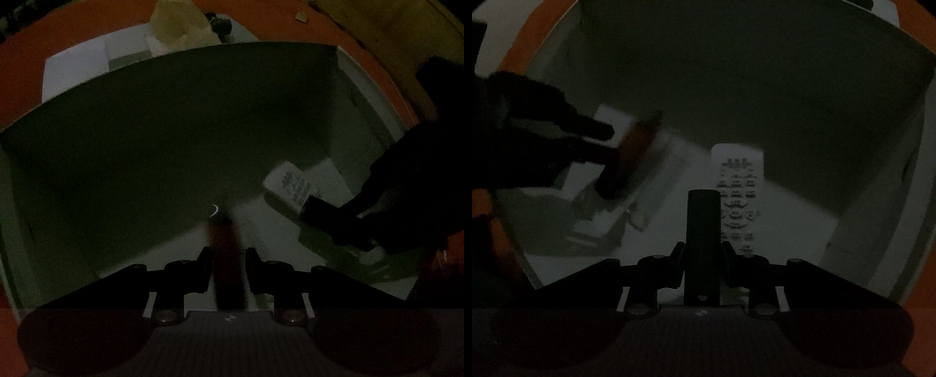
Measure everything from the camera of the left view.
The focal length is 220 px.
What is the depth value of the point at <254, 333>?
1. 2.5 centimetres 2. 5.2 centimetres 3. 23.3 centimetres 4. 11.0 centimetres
2.
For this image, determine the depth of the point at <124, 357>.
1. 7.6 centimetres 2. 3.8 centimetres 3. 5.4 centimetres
2.
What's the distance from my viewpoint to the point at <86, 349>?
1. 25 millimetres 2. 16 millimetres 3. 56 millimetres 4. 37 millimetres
4.
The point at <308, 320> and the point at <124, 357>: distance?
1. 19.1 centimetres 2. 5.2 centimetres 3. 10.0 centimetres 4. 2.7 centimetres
2.
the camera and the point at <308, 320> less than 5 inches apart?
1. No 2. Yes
2.
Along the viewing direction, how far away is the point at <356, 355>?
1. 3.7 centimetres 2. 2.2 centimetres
1.
